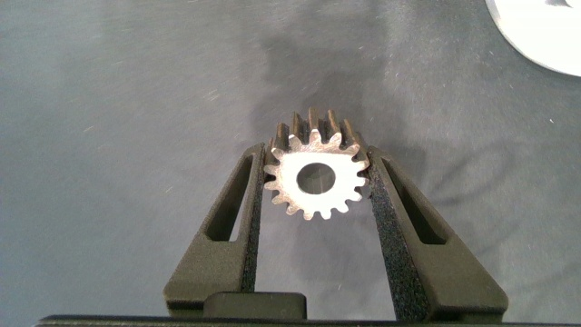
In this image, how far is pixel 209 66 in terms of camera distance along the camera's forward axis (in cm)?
15.5

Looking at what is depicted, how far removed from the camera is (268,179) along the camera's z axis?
125 mm

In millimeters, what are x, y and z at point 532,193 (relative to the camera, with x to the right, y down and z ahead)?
(143, 18, 173)

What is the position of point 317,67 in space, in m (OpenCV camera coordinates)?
(0.014, -0.049, 0.152)

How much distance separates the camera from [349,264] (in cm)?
19.9

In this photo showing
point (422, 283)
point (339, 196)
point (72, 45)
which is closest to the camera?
point (422, 283)

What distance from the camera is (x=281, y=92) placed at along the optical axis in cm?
15.8

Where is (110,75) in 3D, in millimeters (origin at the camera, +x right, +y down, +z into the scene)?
(-98, -47, 159)

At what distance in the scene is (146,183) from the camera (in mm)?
184

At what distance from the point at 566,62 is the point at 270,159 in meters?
0.150

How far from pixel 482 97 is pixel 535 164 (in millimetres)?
54

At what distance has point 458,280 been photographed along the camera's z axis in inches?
2.64

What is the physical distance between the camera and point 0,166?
0.605 ft

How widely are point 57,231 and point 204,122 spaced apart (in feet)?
0.449

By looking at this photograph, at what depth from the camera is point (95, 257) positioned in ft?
0.683

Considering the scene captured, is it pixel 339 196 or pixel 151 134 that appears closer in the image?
pixel 339 196

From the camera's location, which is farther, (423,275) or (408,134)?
(408,134)

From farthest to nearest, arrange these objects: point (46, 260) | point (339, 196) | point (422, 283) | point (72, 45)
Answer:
point (46, 260) → point (72, 45) → point (339, 196) → point (422, 283)

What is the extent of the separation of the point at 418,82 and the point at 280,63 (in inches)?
2.83

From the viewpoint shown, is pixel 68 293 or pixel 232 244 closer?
pixel 232 244

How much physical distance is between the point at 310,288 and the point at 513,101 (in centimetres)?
16.9

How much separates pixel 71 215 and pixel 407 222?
0.699ft

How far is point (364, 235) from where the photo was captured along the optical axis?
19.0 cm
